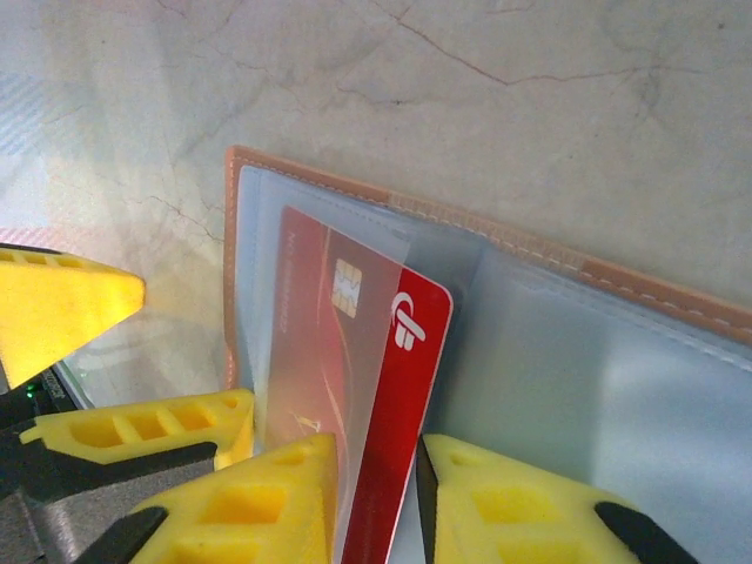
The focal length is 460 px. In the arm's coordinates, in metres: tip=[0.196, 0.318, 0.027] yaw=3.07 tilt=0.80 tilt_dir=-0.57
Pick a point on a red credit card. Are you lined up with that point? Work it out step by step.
Red credit card: pixel (400, 389)
Spot straight below the gripper: (377, 457)
Gap right in the picture: about 0.006 m
Gap up in the picture: about 0.016 m
Picture right, in the arm's axes = (cos(yaw), sin(yaw)) = (cos(3.07), sin(3.07)) = (-0.997, 0.072)
Picture up, in the arm's axes = (-sin(yaw), cos(yaw)) = (-0.072, -0.997)
Move = gap right * picture right + gap up * picture up = 0.006 * (-0.997, 0.072) + 0.016 * (-0.072, -0.997) = (-0.007, -0.016) m
New position = tip + move = (0.196, 0.318) + (-0.007, -0.016) = (0.189, 0.302) m
Length of the move = sqrt((-0.007)^2 + (-0.016)^2) = 0.017 m
Lined up (within 0.02 m)? 0.017 < 0.02, so yes
